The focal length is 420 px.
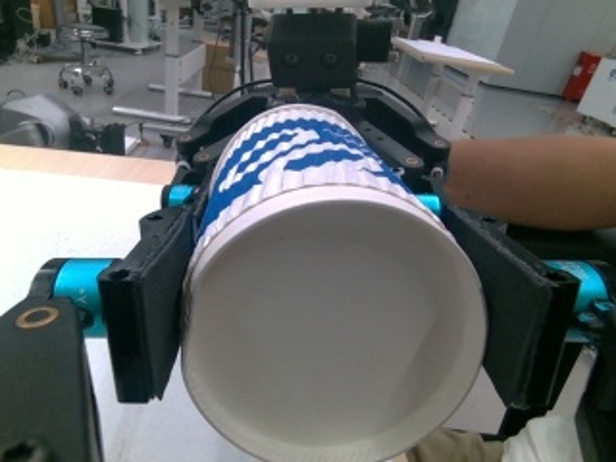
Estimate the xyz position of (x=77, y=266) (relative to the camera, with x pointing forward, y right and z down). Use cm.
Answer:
(8.0, -4.6, 0.7)

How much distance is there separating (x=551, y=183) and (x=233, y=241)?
1.072ft

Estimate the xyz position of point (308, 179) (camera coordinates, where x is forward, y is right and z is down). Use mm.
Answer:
(81, 0, -10)

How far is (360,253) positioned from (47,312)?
0.054 m

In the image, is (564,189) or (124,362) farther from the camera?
(564,189)

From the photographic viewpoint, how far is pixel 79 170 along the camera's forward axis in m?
0.476

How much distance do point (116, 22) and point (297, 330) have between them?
5.204m

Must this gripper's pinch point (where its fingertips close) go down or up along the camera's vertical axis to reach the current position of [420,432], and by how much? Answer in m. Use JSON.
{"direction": "down", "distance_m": 0.035}

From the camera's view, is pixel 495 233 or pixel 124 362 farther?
pixel 495 233

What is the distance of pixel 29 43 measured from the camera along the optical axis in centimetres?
369.3

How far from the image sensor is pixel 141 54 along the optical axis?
14.263 ft

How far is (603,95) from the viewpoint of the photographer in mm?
3870

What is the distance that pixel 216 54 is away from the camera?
3.055m

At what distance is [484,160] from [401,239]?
0.282 m

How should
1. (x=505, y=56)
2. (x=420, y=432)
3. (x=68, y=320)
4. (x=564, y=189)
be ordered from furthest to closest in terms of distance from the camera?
(x=505, y=56), (x=564, y=189), (x=420, y=432), (x=68, y=320)

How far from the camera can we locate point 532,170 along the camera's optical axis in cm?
32.9

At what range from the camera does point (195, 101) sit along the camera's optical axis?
10.226ft

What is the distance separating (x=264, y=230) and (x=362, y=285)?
2.1 cm

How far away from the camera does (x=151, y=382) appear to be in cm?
7.5

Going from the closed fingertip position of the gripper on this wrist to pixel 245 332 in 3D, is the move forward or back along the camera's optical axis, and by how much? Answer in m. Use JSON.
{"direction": "back", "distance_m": 0.034}

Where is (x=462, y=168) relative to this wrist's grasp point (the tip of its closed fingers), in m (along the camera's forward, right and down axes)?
(0.212, 0.115, -0.055)

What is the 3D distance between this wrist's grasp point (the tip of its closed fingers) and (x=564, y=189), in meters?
0.295

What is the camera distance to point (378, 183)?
81 millimetres

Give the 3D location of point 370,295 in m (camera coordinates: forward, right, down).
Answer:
(0.080, 0.012, 0.012)

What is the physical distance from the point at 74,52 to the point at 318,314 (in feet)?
15.047

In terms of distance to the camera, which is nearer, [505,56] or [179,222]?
[179,222]

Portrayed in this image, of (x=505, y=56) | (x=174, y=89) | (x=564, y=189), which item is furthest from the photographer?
(x=505, y=56)
